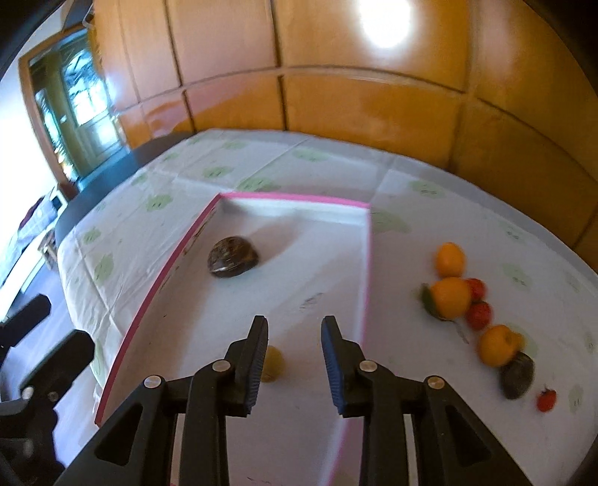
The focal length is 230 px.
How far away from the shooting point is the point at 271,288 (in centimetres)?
21.6

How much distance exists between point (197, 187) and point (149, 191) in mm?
134

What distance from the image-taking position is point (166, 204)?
0.340 metres

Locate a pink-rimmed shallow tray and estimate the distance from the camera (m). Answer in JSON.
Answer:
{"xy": [292, 196], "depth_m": 0.264}

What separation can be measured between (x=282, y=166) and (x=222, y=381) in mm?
355

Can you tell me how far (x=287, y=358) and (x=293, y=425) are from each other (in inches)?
2.18

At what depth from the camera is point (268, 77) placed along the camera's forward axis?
1.319 feet

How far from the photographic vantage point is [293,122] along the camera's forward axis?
0.471m

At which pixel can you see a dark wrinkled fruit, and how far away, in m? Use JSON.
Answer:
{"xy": [232, 256], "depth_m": 0.211}

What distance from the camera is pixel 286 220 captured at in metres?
0.273

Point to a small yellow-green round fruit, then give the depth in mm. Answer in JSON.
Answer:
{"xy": [272, 363], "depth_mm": 157}

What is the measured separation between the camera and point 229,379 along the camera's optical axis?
0.247 ft

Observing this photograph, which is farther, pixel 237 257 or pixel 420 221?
pixel 420 221

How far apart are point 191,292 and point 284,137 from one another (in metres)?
0.394

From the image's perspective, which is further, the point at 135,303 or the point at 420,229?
the point at 420,229

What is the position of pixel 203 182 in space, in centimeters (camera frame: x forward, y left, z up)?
(36.4, 15.8, 13.6)

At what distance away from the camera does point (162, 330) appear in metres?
0.193

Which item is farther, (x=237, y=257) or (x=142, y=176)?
(x=142, y=176)

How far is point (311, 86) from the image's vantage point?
0.380 meters

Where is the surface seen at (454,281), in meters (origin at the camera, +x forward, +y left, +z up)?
(0.167, -0.141, -0.018)
